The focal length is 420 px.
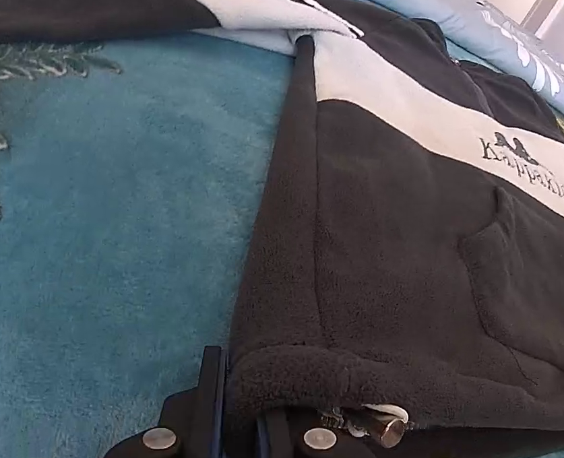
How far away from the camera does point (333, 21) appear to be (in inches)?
11.94

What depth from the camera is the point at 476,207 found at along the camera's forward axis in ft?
0.770

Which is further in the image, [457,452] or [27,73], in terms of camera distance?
[27,73]

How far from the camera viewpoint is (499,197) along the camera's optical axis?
248mm

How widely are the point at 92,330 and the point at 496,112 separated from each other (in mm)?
427

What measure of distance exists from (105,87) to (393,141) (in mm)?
170

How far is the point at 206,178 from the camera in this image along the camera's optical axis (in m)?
0.186

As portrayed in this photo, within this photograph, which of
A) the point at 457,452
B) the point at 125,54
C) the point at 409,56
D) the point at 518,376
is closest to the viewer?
the point at 457,452

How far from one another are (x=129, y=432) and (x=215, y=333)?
4.7 cm

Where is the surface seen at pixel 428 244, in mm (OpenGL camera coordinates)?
(73, -7, -197)

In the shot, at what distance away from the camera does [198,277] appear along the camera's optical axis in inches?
5.93

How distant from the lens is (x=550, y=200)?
0.299 metres

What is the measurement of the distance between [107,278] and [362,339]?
0.315 ft

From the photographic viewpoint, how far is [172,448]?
0.070m

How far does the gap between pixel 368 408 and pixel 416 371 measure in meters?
0.038

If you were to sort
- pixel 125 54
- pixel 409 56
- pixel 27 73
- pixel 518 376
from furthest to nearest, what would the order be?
pixel 409 56
pixel 125 54
pixel 27 73
pixel 518 376

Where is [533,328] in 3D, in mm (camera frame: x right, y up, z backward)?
(137, -50, -189)

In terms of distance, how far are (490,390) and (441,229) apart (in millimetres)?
91

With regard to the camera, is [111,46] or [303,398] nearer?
[303,398]

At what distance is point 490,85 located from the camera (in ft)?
1.425

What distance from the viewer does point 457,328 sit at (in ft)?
0.559

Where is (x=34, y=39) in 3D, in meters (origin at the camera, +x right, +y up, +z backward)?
(-0.152, 0.124, -0.208)

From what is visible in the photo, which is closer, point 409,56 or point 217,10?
point 217,10
